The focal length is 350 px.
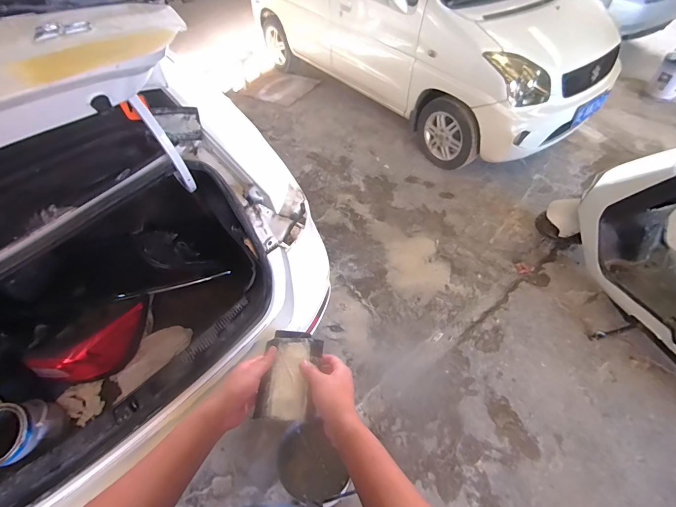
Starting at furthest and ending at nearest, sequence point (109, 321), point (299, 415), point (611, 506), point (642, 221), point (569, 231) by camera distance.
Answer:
point (569, 231), point (642, 221), point (611, 506), point (109, 321), point (299, 415)

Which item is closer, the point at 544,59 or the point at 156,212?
the point at 156,212

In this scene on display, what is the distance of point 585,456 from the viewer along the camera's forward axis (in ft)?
5.068

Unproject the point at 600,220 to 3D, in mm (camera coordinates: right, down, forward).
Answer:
(1329, -168, 1746)

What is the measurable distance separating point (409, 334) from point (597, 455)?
3.168 feet

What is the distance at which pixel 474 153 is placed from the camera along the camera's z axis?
2.618 metres

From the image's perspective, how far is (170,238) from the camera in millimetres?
1288

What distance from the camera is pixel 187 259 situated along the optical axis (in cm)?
129.2

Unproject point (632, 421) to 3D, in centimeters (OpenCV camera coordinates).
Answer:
(138.3, 78.8, 162.0)

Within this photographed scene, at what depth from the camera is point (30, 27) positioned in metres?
0.477

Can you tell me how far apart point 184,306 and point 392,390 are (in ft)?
3.618

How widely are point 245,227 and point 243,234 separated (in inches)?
1.92

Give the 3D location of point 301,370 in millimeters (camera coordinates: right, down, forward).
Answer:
(-63, 201, 595)

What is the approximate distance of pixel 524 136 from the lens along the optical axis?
2435mm

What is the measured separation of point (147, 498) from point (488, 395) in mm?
1622

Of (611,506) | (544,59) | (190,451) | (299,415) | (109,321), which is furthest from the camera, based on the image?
(544,59)

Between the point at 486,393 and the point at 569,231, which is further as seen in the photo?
the point at 569,231

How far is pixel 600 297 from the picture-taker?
2027 millimetres

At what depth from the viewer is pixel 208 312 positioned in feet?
4.261

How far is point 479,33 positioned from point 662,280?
1.760 metres

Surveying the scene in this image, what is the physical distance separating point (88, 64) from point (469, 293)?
2.072 meters

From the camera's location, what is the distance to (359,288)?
2102 millimetres

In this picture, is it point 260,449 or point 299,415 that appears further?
point 260,449
